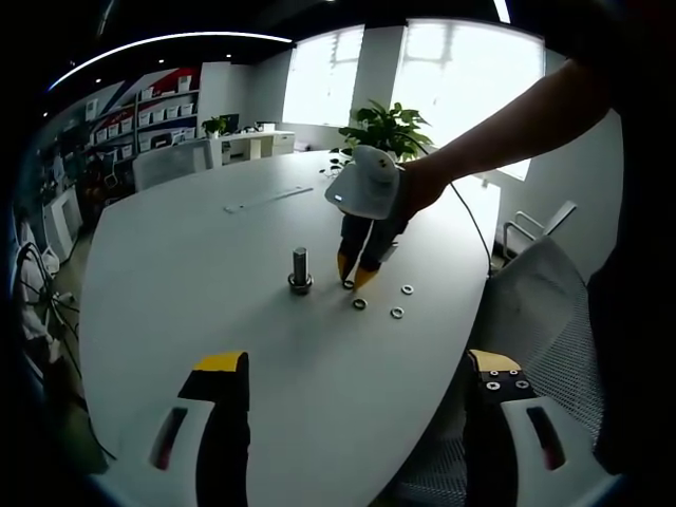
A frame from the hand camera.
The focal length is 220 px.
- the depth at the spot at (504, 348)?
- I'd say 24 centimetres.
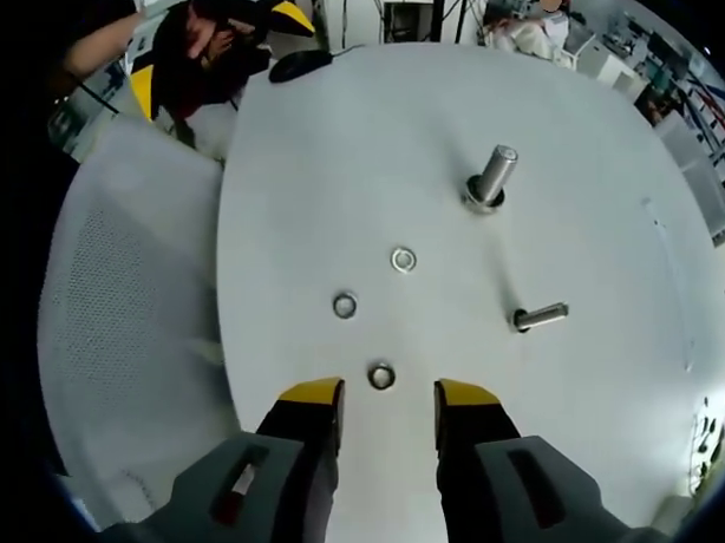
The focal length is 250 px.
- the depth at the spot at (385, 130)?
- I'd say 23 centimetres.
